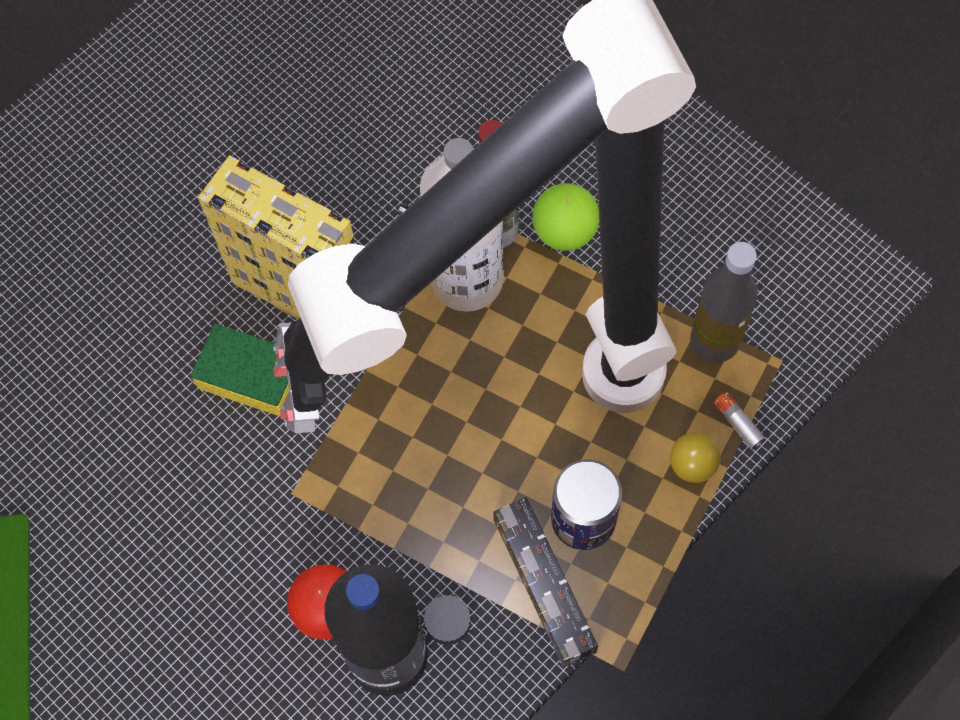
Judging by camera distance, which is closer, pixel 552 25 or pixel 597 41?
pixel 597 41

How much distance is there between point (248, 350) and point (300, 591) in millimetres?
304

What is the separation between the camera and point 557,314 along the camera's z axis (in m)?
1.862

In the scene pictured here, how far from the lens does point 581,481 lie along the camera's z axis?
1670 mm

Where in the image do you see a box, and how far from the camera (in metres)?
[545,582], 1.703 metres

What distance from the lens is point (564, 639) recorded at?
167.9 centimetres

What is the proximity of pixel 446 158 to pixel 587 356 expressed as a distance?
0.334m

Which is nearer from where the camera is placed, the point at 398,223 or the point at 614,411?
the point at 398,223

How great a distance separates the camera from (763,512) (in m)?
2.584

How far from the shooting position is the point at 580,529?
1.673 meters

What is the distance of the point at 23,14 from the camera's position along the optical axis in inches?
117.25

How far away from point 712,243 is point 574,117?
0.760 metres

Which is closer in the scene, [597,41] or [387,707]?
[597,41]

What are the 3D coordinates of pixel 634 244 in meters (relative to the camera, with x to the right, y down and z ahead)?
(0.141, -0.106, 1.422)

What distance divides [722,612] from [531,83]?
0.990 metres

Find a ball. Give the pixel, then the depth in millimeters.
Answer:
(695, 457), 1734 millimeters

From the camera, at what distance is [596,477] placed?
5.482ft

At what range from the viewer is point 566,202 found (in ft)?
6.008

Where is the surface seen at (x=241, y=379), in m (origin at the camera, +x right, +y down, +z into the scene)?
(-0.276, 0.023, 1.798)
